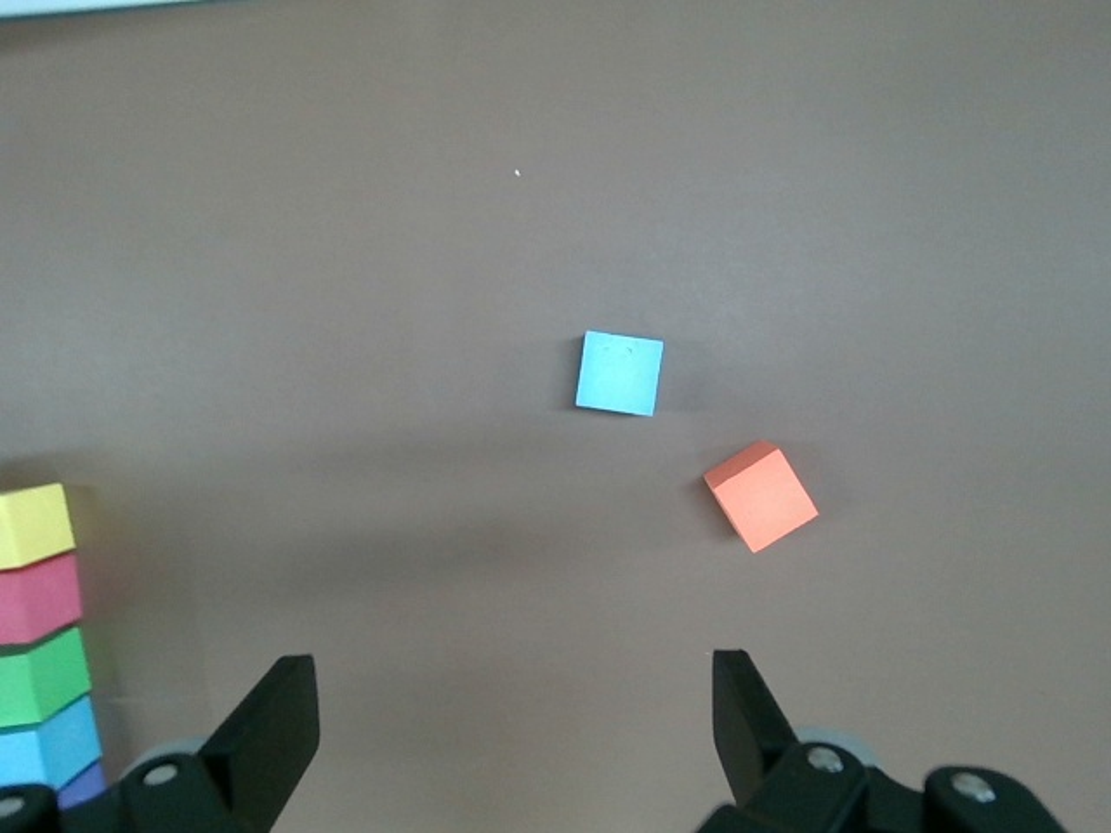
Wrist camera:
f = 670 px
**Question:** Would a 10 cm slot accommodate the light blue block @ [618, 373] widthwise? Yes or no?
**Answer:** Yes

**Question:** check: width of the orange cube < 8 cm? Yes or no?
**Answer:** Yes

